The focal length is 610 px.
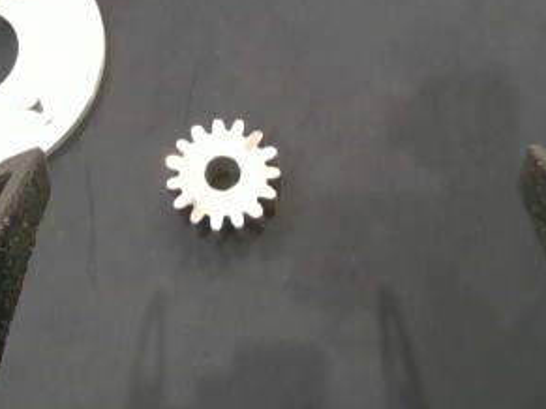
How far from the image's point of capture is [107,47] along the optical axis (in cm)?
31.2

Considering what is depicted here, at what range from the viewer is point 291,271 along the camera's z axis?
28.6cm

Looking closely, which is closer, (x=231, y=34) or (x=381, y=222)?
(x=381, y=222)

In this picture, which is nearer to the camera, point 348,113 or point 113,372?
point 113,372

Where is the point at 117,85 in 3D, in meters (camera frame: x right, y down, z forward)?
(-0.080, -0.061, 0.307)

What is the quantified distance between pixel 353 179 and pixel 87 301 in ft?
0.457

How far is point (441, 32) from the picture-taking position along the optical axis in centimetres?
31.2

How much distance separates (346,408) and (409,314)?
5.1 centimetres

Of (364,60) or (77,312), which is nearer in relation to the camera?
(77,312)

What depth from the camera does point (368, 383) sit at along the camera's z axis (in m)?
0.275

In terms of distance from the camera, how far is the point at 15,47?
1.024 ft

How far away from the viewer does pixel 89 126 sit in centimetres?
30.2

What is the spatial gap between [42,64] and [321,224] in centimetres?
16.4

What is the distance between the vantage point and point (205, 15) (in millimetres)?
315

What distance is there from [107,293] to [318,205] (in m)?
0.108

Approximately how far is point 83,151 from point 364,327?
160 millimetres

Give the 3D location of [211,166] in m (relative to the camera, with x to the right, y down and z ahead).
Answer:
(-0.028, -0.017, 0.270)

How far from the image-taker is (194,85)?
1.006 ft

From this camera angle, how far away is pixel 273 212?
0.948 feet

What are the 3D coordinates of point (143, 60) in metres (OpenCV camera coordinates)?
(-0.067, -0.074, 0.310)

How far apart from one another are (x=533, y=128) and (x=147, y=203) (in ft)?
0.621
